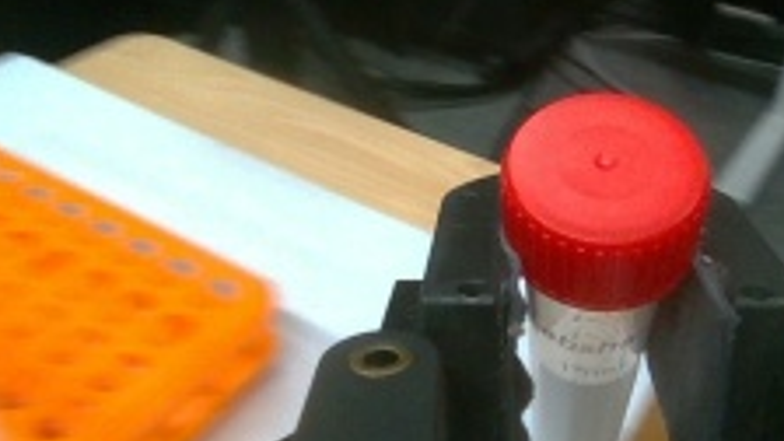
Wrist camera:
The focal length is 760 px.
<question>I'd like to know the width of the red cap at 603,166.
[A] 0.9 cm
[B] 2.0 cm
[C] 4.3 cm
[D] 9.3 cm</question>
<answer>[B]</answer>
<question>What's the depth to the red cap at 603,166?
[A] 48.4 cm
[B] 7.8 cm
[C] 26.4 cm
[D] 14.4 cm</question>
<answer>[B]</answer>
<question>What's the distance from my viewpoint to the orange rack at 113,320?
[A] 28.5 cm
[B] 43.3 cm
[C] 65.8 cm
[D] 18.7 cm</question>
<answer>[A]</answer>
